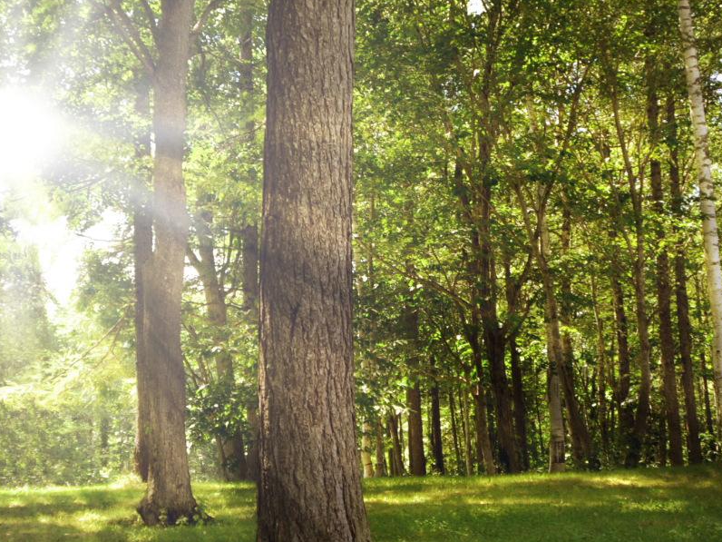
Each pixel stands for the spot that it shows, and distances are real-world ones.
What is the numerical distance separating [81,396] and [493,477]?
385 inches

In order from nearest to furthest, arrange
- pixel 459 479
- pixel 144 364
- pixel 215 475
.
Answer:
pixel 144 364 < pixel 459 479 < pixel 215 475

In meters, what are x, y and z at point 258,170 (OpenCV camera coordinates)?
(-2.04, -1.99, 14.02)

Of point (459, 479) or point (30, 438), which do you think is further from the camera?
point (30, 438)

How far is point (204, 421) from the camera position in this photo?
13.0 m

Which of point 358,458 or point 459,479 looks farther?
point 459,479

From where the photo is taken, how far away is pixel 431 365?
17.4m

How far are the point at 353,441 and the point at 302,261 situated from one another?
1.16m

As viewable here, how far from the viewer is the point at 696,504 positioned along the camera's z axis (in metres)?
9.79

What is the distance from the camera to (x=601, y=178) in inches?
669

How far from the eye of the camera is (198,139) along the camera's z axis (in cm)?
1480

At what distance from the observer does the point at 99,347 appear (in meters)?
17.8

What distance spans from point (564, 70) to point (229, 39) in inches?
306

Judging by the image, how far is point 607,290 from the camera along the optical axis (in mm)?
23648

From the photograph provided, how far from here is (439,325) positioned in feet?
56.4

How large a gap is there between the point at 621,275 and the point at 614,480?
475cm

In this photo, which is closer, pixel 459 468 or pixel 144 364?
pixel 144 364

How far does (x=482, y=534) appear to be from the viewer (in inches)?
337

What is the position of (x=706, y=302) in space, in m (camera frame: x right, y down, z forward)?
(11.70, 1.08, 24.53)

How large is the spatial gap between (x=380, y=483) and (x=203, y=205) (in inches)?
318

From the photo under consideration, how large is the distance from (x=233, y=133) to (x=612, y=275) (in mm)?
9435

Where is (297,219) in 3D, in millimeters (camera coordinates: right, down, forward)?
(-408, -327, 4502)

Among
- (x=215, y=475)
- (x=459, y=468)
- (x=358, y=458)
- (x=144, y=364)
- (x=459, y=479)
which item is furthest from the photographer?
(x=215, y=475)
